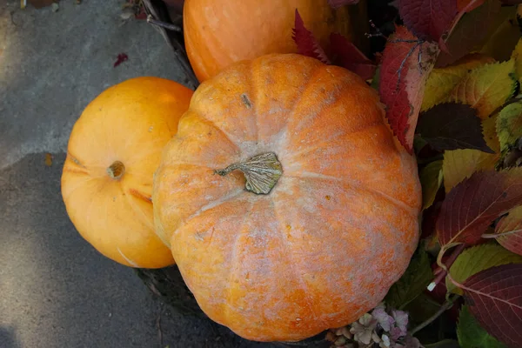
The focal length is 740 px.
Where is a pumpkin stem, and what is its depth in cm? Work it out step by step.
Location: (257, 172)
Edges: (214, 171), (282, 172)
Apparent size = √((282 - 214)² + (172 - 171)²) = 68 px
Actual size ≈ 7.0 cm
Depth = focal length × actual size / apparent size = 740 × 7.0 / 68 = 76.2 cm
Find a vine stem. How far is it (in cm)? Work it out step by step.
Location: (435, 316)
Edges: (411, 334), (458, 296)
Apparent size = √((458 - 411)² + (334 - 296)²) = 60 px
Actual size ≈ 7.5 cm
Depth = focal length × actual size / apparent size = 740 × 7.5 / 60 = 92.5 cm
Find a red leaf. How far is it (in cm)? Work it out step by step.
Location: (404, 82)
Edges: (407, 30), (408, 151)
Apparent size = √((408 - 407)² + (151 - 30)²) = 121 px
Actual size ≈ 12.1 cm
Depth = focal length × actual size / apparent size = 740 × 12.1 / 121 = 74.0 cm
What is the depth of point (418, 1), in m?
0.714
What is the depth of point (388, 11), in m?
1.044
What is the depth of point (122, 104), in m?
1.026
